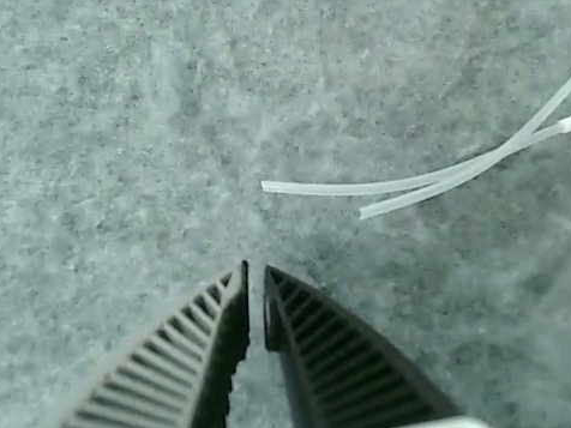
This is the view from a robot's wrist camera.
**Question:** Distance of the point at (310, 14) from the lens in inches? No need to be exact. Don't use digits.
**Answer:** seven inches

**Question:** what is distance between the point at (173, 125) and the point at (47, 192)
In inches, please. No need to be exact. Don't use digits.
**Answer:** two inches

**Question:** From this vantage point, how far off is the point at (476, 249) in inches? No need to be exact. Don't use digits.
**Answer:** six inches

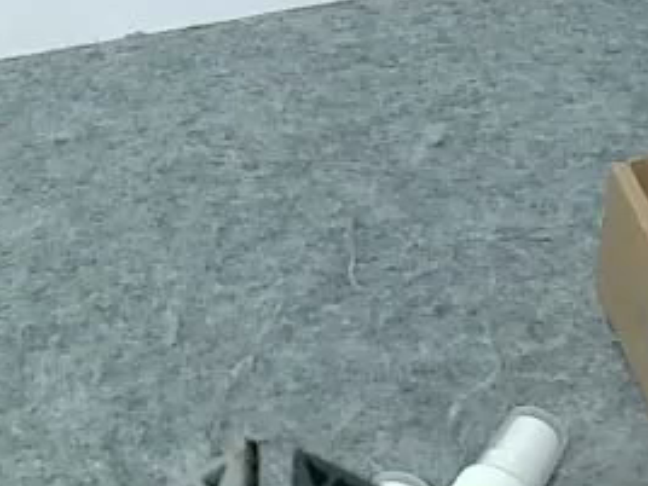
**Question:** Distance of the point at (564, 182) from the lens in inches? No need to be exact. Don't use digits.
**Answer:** fourteen inches

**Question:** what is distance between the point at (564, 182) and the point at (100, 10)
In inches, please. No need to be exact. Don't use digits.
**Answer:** eight inches

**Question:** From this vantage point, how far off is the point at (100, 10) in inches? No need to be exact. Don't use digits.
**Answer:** eighteen inches

